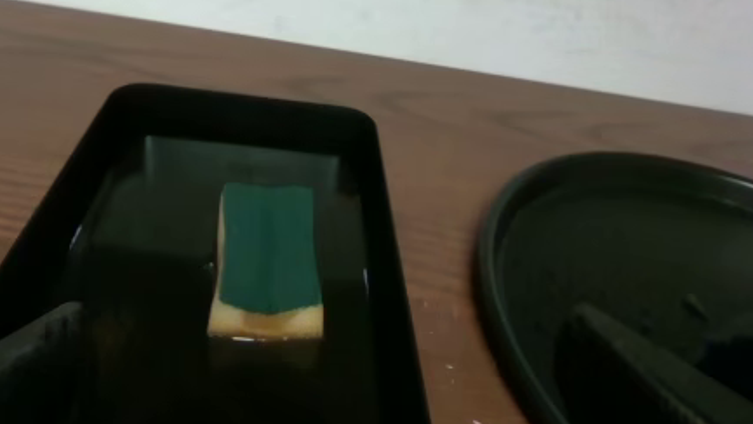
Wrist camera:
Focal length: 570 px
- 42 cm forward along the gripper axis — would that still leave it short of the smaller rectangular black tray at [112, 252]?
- no
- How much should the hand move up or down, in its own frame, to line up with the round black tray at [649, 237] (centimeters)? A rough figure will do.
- In the gripper frame, the vertical correction needed to align with the round black tray at [649, 237] is 17 cm down.
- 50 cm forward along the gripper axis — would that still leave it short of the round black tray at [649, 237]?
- no
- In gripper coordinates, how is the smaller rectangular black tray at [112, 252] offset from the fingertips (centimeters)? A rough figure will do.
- Using the gripper's own axes, the move from the fingertips to the smaller rectangular black tray at [112, 252] is 12 cm left, 12 cm down and 18 cm forward.
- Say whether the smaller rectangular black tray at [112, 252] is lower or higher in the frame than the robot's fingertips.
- The smaller rectangular black tray at [112, 252] is higher in the frame.
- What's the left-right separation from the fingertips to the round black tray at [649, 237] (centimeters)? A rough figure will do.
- Best guess: 22 cm right.
